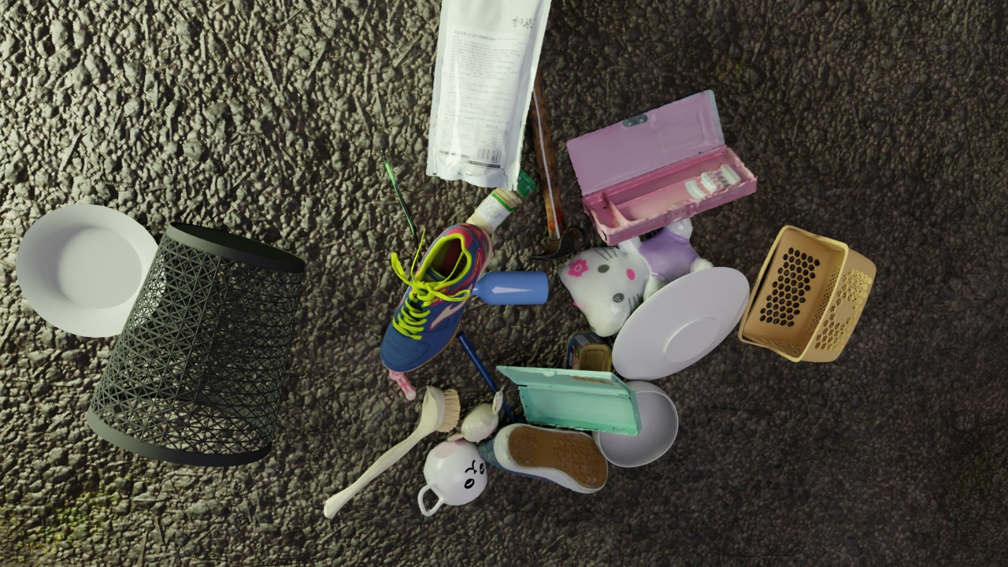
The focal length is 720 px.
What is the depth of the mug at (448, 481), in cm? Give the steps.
Opposite edges: (458, 437), (458, 505)
Physical size across the view ≈ 9.9 cm
Apparent size = 505 - 437 = 68 px
Depth = focal length · physical size / apparent size = 720 · 9.9 / 68 = 104.8 cm
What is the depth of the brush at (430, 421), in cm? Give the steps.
Opposite edges: (443, 390), (331, 518)
Physical size across the view ≈ 24.8 cm
Apparent size = √((443 - 331)² + (518 - 390)²) = 170 px
Depth = focal length · physical size / apparent size = 720 · 24.8 / 170 = 105.0 cm
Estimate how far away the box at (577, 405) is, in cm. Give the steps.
Opposite edges: (501, 373), (632, 389)
Physical size across the view ≈ 18.7 cm
Apparent size = √((632 - 501)² + (389 - 373)²) = 132 px
Depth = focal length · physical size / apparent size = 720 · 18.7 / 132 = 102.0 cm
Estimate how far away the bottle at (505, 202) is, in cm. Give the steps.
Opposite edges: (477, 226), (528, 175)
Physical size across the view ≈ 10.0 cm
Apparent size = √((528 - 477)² + (226 - 175)²) = 72 px
Depth = focal length · physical size / apparent size = 720 · 10.0 / 72 = 100.0 cm
